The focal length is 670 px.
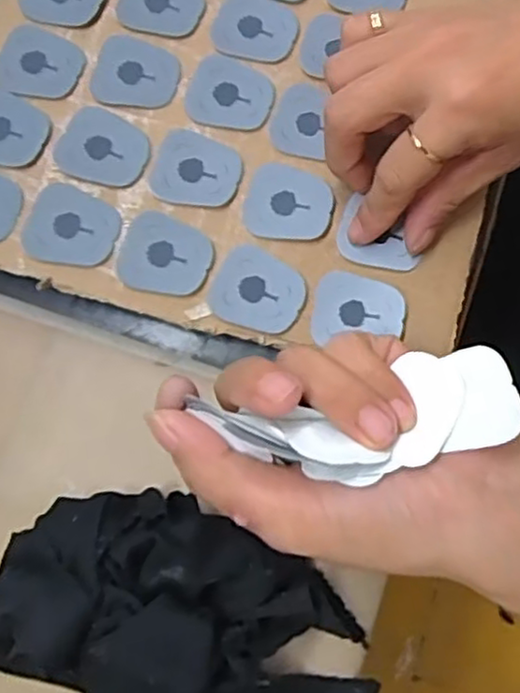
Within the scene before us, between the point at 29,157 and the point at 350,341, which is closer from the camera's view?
the point at 350,341

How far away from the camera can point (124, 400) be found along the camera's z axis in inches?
12.86

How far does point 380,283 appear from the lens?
292 millimetres

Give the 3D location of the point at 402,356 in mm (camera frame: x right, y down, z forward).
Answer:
(51, 2, 243)

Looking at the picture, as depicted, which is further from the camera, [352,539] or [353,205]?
[353,205]

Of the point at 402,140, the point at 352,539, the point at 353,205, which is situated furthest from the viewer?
the point at 353,205

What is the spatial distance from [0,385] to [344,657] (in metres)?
0.193

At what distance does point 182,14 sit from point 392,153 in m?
0.129

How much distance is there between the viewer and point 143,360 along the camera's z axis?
1.080ft

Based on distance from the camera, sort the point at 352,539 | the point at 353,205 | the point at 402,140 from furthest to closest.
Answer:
the point at 353,205, the point at 402,140, the point at 352,539

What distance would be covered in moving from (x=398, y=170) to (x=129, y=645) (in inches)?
7.80

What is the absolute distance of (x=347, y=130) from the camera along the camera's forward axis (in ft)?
0.803

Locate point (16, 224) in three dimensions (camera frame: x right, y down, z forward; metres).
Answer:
(-0.105, -0.055, 0.293)

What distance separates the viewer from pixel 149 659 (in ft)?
0.875

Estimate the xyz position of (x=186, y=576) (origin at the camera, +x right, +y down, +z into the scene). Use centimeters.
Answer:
(-2.6, 8.1, 27.2)

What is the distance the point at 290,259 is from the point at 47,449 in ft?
0.458

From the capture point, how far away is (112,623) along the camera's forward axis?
27.8 cm

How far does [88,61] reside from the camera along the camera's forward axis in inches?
11.65

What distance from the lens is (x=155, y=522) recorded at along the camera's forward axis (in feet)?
0.960

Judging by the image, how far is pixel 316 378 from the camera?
0.226 m

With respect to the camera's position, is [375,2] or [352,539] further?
[375,2]

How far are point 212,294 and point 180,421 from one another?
0.070 meters

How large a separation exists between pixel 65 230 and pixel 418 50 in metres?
0.166
